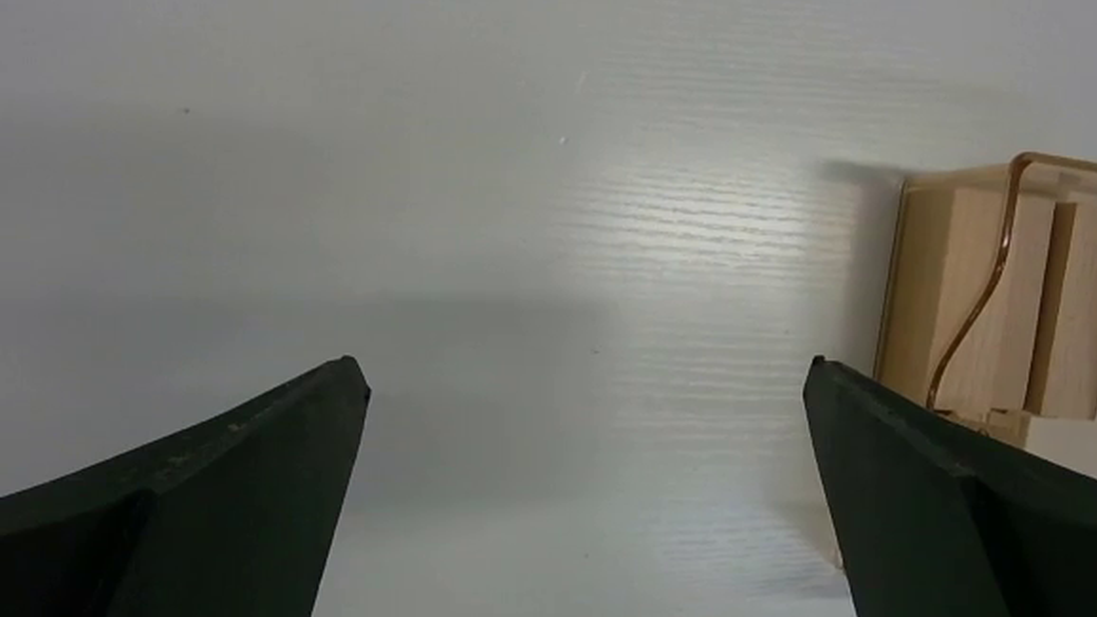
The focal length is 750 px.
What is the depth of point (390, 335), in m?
0.240
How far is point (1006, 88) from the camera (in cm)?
27.4
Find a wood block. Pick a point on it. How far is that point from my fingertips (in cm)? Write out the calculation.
Where the fingertips would meet: pixel (580, 378), depth ≈ 14.9 cm
Wood block: pixel (1090, 238), depth ≈ 24.9 cm
Ahead = object depth − fingertip depth = 24.9 − 14.9 = 10.0 cm
Right of the fingertips ≈ 16.7 cm
Down from the fingertips ≈ -3.5 cm
Total distance = √(ahead² + right² + down²) = √(10.0² + 16.7² + (-3.5)²) = 19.8 cm
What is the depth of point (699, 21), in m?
0.250
